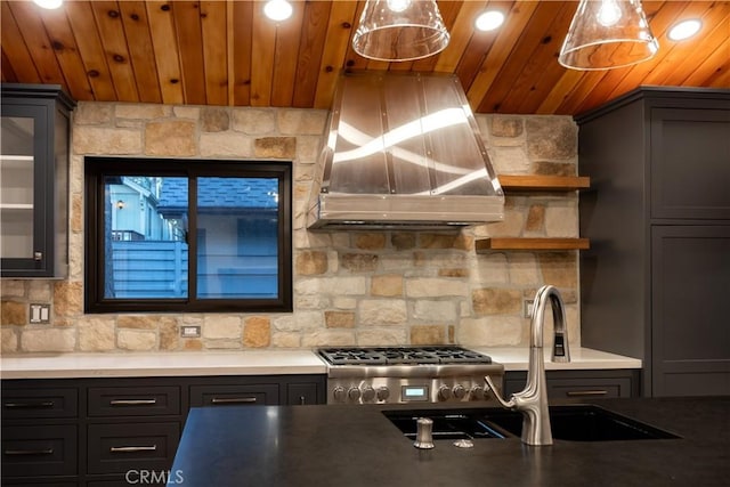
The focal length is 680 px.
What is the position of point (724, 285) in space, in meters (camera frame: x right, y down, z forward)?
(1.91, 0.22, 3.62)

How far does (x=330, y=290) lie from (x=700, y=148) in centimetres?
218

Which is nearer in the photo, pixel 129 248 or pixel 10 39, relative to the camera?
pixel 10 39

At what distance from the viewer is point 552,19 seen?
132 inches

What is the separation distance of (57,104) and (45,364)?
4.34 ft

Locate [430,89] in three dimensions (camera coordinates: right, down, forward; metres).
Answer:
(0.36, -0.85, 3.74)

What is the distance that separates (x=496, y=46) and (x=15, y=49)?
242cm

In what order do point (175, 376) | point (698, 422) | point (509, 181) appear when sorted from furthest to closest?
point (509, 181) > point (175, 376) > point (698, 422)

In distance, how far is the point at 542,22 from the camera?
3367mm

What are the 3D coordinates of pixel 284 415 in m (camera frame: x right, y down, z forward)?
(-0.24, 0.52, 2.04)

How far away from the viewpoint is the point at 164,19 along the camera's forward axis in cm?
323

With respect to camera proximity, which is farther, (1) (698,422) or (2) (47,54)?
(2) (47,54)

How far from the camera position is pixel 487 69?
3.74 m

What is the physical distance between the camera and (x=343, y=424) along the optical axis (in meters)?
1.93

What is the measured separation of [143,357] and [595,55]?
8.96 ft

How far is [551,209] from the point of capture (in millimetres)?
4230

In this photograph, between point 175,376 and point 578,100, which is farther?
point 578,100

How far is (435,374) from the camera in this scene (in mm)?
3412

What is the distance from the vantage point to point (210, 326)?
12.9ft

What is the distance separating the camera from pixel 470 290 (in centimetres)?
414

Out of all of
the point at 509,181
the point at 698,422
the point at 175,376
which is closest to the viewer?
the point at 698,422

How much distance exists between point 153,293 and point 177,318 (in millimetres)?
248

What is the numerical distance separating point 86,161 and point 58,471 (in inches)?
66.7
